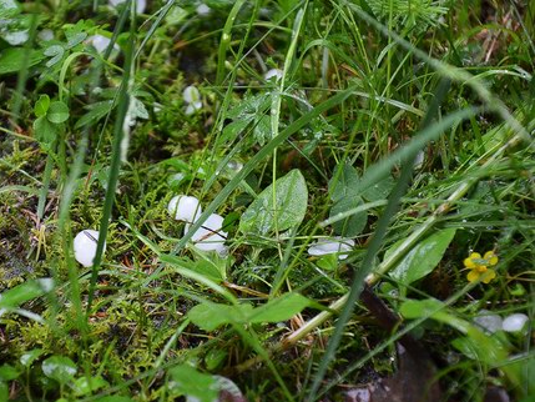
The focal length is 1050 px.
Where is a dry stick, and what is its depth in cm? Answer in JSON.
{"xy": [380, 266], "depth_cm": 48.8}
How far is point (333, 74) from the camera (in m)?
0.594
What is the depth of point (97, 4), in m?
0.626
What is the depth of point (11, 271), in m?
0.526
